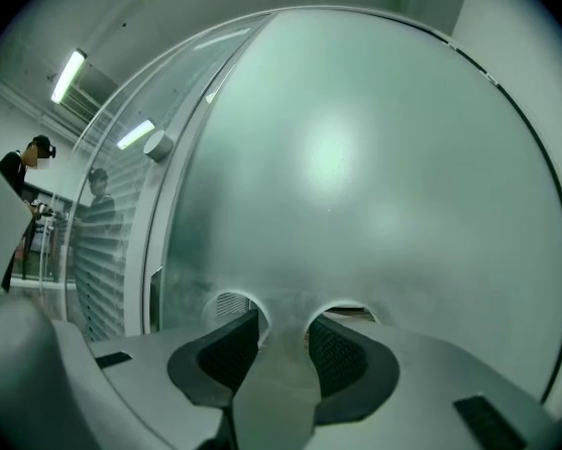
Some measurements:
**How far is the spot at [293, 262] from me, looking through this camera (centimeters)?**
9.2

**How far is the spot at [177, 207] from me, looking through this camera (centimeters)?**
11.5

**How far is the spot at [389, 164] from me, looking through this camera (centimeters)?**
10.5

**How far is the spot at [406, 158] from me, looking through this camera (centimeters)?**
10.4

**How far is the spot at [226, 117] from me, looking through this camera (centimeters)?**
13.6

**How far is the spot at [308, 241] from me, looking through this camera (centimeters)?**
9.5

